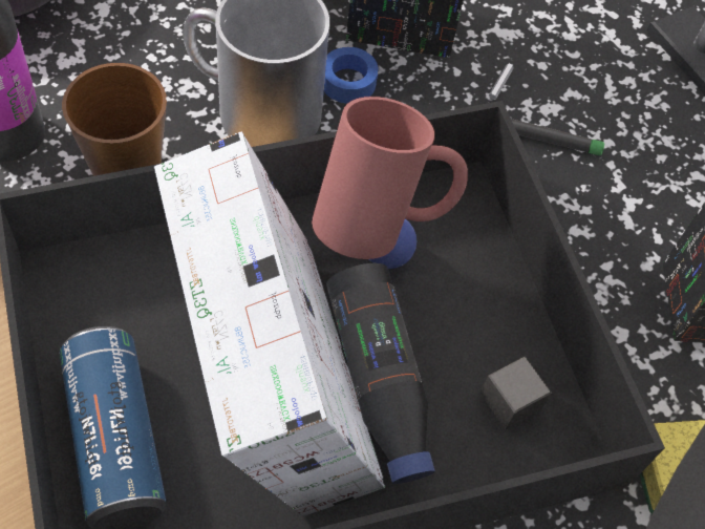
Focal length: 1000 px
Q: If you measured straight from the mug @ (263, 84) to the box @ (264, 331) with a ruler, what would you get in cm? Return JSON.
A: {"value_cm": 26.9}
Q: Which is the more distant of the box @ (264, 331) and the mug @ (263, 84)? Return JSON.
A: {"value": "mug"}
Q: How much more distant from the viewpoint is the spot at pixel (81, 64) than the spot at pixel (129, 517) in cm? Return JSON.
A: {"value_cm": 23.7}
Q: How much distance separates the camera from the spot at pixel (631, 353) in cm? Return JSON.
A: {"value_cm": 78.2}
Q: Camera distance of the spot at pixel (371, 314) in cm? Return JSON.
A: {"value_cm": 69.9}
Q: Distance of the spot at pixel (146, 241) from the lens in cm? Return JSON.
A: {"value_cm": 79.4}
